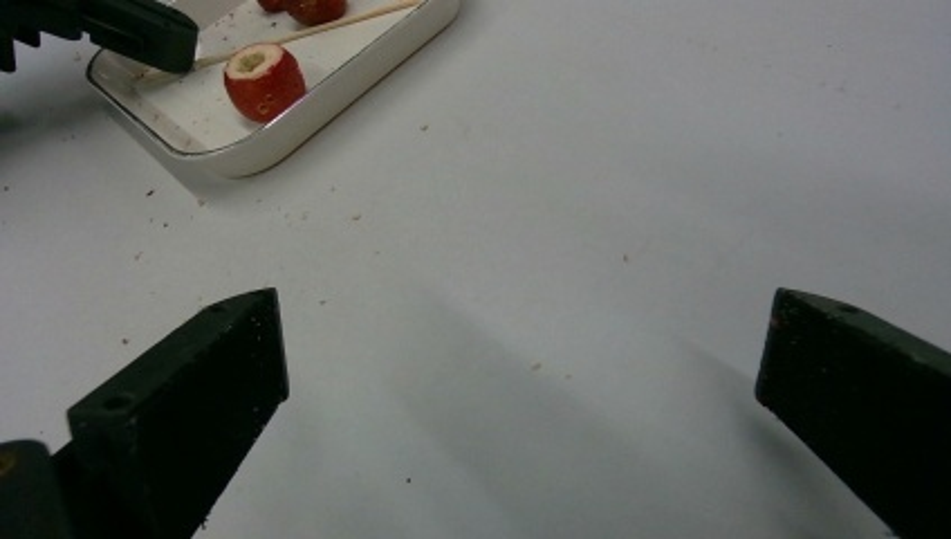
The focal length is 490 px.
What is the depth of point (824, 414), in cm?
7.3
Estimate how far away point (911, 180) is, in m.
0.124
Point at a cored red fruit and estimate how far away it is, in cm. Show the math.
Position in the image: (265, 86)
Endpoints: (231, 100), (295, 58)
Size in the image = √((295 - 231)² + (100 - 58)²) = 77 px
Physical size ≈ 3.0 cm
Distance from the camera = focal length × physical size / size in the image = 490 × 3.0 / 77 = 19.1 cm
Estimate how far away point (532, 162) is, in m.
0.159
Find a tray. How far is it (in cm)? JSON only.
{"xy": [180, 117], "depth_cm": 21.9}
